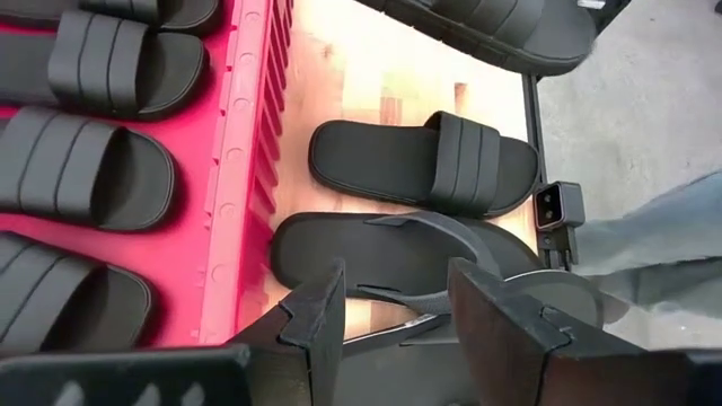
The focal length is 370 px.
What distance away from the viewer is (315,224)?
0.38m

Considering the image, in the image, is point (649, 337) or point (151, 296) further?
point (649, 337)

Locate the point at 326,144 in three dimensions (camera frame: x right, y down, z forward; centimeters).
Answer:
(-4.1, -6.9, 40.3)

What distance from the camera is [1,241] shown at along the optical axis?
1.006 feet

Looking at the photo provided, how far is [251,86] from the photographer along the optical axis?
21.6 centimetres

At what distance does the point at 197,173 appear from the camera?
406mm

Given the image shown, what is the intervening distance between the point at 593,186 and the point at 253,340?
5.497ft

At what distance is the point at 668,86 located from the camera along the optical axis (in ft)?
5.41

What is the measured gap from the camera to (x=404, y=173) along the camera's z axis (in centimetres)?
40.1

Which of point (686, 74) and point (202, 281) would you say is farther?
point (686, 74)

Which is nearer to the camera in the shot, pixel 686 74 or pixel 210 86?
pixel 210 86

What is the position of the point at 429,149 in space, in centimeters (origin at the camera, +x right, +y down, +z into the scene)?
(7.3, -6.5, 41.0)

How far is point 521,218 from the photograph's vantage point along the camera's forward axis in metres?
0.43

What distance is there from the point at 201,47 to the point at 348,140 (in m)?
0.20

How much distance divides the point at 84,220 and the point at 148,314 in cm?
10.9

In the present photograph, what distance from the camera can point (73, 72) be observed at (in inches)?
14.27

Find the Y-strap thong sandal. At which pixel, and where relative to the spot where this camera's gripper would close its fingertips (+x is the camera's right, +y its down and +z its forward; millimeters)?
[394, 254], offset (21, 30, 270)

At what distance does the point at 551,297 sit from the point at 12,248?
1.595ft
